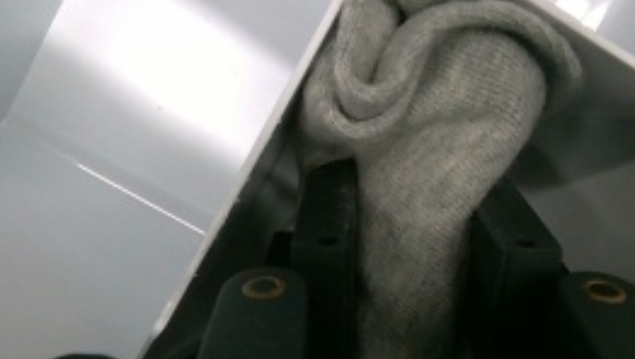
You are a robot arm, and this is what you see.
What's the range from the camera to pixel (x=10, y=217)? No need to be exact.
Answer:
0.10 meters.
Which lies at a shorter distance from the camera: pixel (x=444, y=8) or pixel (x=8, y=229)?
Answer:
Pixel (x=444, y=8).
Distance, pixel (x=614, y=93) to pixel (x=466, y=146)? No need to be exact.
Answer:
0.03 meters.
